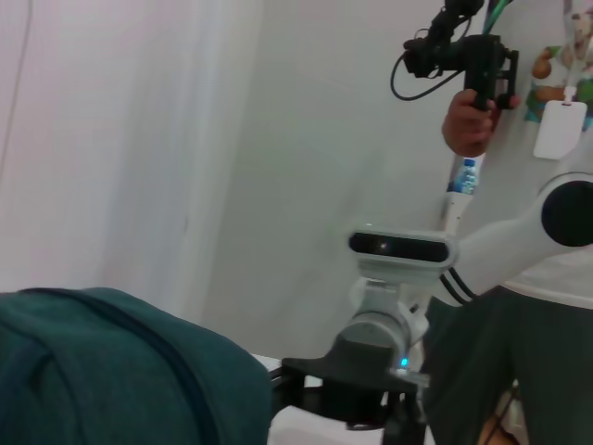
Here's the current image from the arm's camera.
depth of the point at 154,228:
3.9 feet.
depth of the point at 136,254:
3.7 feet.
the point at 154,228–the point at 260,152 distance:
2.2 feet.
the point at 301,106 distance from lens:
5.9 feet.
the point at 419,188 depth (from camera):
6.0 feet.
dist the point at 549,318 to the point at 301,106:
3.4 feet.
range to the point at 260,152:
5.9 feet.
